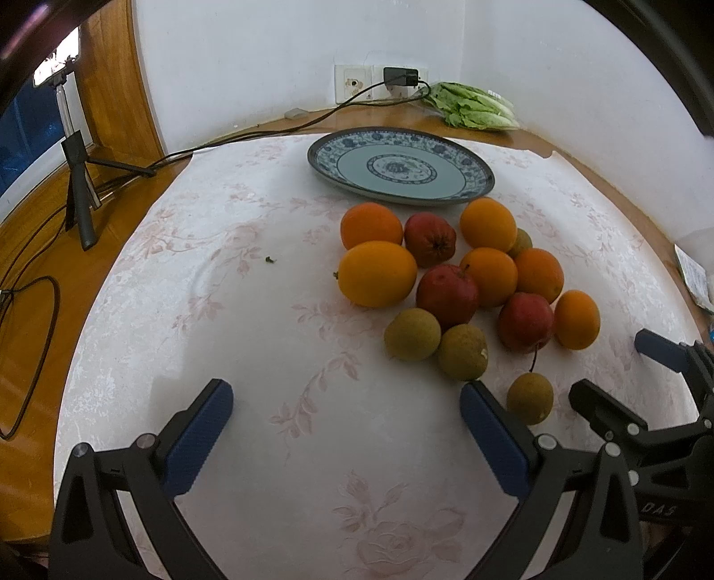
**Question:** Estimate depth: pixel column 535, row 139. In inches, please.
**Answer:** around 17 inches

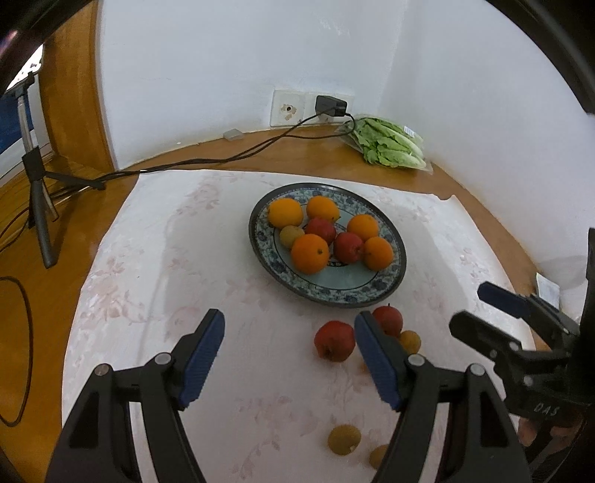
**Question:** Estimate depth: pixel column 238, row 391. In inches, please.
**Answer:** around 6 inches

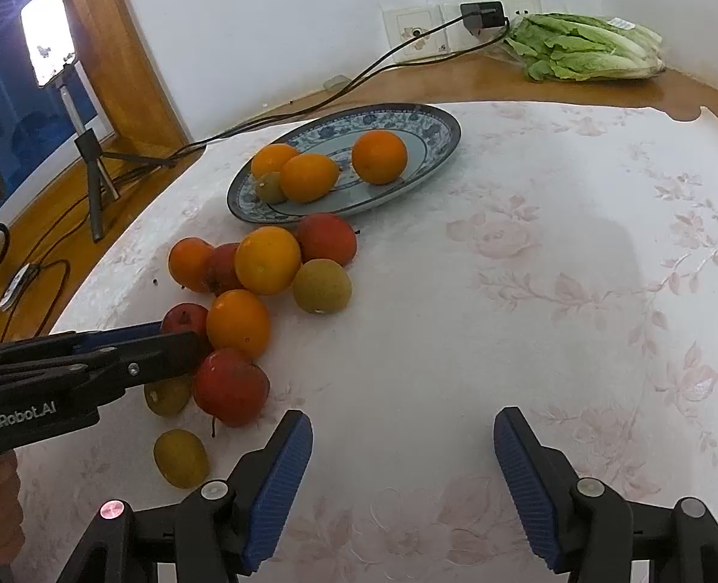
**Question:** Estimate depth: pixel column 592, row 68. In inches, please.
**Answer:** around 12 inches

